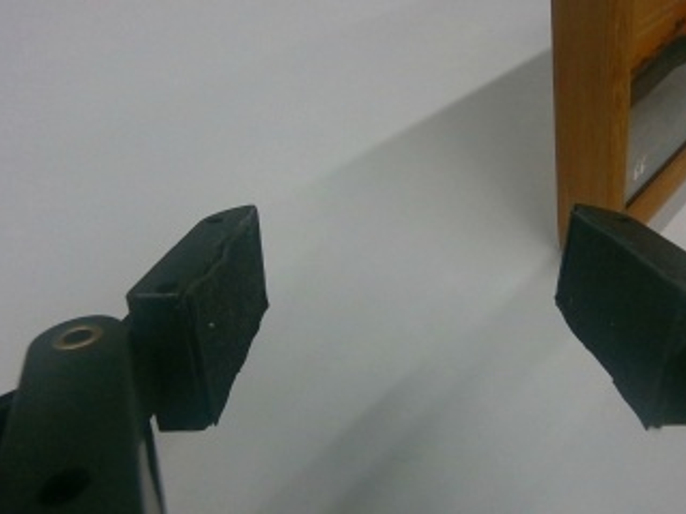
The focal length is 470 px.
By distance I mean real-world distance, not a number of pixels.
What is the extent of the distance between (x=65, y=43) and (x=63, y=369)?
269 millimetres

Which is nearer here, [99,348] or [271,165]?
[99,348]

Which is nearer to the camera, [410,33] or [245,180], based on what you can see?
[245,180]

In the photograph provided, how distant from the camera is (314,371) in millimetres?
151

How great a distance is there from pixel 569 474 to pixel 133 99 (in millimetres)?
248

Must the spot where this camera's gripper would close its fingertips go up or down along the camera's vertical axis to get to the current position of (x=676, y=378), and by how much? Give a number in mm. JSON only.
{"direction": "down", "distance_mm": 25}

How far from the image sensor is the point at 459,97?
0.252m

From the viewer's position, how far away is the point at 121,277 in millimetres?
172

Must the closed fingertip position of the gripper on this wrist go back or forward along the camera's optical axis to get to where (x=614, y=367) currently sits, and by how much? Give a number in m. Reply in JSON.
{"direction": "back", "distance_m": 0.021}

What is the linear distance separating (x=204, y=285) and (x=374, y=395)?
3.23 inches

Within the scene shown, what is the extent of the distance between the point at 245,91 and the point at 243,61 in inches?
1.21

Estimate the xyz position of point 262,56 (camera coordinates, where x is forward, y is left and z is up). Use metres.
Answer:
(0.270, 0.045, 0.115)

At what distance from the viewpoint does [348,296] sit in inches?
6.67

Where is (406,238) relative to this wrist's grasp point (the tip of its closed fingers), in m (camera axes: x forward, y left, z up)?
(0.080, -0.012, 0.003)

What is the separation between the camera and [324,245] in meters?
0.184

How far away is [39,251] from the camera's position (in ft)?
0.588

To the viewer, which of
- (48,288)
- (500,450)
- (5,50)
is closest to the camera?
(500,450)

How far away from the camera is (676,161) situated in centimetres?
19.3

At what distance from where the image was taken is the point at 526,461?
133 millimetres

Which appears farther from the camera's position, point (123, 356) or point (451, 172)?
point (451, 172)

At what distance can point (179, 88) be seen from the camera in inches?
9.77

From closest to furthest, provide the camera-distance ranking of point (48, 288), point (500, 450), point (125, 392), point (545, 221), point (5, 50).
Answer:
point (125, 392)
point (500, 450)
point (48, 288)
point (545, 221)
point (5, 50)

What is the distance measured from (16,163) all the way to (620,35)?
0.773 feet

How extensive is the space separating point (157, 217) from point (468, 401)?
13.6 cm

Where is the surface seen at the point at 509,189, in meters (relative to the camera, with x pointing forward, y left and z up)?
(0.207, -0.076, 0.031)

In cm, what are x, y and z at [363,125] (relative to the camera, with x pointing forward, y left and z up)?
(23.3, -1.1, 6.6)

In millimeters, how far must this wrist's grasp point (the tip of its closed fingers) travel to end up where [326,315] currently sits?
65
